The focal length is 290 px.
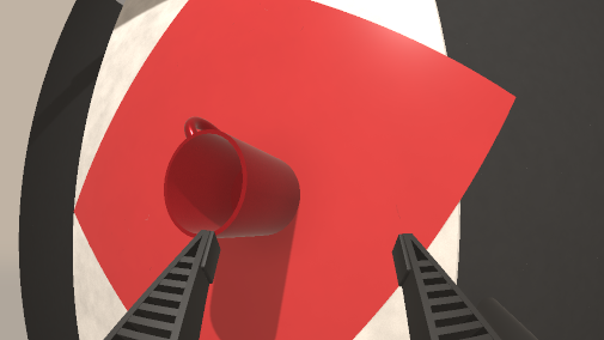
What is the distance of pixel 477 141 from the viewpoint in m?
0.199

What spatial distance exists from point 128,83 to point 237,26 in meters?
0.204

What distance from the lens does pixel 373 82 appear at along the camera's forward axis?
23.8cm

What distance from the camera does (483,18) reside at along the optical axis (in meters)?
1.028

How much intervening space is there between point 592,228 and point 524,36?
2.915 feet

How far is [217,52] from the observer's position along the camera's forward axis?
31.2cm

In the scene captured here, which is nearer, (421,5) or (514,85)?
(421,5)

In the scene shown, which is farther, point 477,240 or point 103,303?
point 477,240

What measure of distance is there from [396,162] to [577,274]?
121.2cm

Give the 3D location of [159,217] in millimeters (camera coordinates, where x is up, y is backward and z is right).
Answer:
(-53, -300, -163)

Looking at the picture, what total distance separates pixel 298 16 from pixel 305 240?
0.228 m

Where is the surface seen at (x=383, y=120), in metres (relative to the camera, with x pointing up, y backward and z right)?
(0.041, -0.230, 0.067)

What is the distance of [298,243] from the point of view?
0.779 ft

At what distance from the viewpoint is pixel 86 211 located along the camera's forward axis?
36.7 cm

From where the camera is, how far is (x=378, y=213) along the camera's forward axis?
0.219 metres

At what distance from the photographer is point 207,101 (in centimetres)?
30.2
